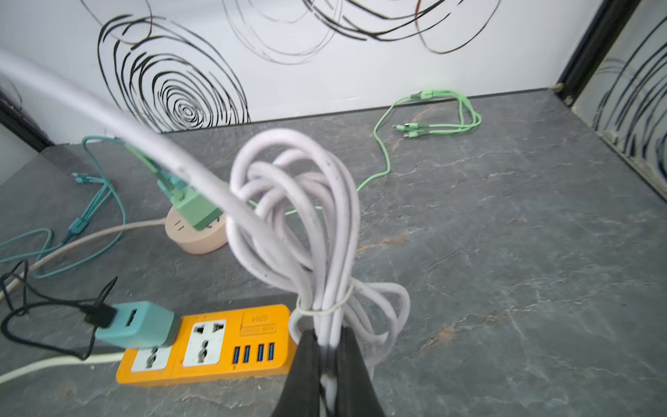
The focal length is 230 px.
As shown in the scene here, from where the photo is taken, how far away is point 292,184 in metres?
0.06

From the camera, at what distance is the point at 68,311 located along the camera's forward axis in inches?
11.46

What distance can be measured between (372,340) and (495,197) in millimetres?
276

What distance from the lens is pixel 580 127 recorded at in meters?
0.34

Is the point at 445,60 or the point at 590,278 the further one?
the point at 445,60

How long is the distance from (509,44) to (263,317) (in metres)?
0.54

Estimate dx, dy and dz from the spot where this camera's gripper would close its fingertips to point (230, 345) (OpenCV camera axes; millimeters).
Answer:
(-85, 66, 115)

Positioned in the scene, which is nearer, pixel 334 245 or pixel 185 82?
pixel 334 245

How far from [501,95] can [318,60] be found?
1.153ft

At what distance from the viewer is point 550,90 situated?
42.8 cm

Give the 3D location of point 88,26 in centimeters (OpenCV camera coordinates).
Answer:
(-44.7, -31.7, 43.8)

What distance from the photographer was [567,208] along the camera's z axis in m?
0.27

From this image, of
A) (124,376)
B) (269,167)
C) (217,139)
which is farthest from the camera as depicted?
(217,139)

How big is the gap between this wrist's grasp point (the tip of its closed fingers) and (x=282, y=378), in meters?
0.16

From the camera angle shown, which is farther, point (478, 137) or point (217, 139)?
point (217, 139)

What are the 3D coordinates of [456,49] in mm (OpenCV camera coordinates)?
(227, -256, 404)

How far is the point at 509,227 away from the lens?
26.3cm

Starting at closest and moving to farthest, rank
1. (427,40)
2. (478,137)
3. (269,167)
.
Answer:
(269,167) → (478,137) → (427,40)

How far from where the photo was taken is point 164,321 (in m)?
0.21

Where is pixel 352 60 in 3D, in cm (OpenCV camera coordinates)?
(4.9, -25.4, 43.3)

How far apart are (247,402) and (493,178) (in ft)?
1.20

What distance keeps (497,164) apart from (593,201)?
0.10 meters

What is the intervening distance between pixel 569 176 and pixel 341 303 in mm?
371

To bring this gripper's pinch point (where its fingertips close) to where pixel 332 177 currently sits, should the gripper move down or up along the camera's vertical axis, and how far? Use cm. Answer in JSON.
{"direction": "up", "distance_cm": 5.8}

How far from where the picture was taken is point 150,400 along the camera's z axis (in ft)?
0.72

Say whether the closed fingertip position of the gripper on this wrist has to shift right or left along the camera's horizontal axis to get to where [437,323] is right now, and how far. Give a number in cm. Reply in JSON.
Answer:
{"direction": "right", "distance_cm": 10.5}

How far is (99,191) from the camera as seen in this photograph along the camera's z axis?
0.41 meters
